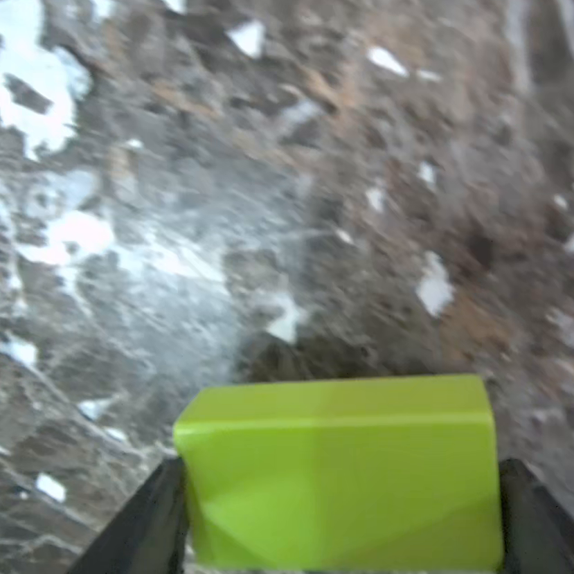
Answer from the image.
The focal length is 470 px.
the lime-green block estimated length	58 millimeters.
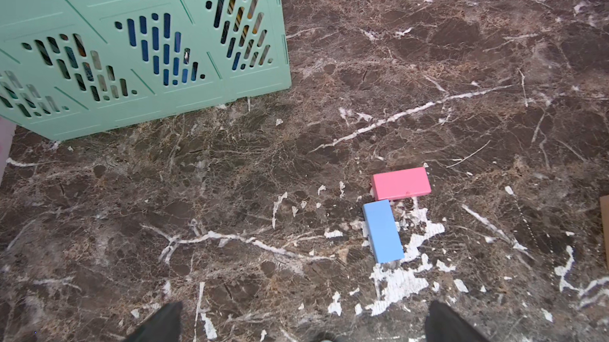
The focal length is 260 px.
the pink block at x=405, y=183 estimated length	64 millimeters.
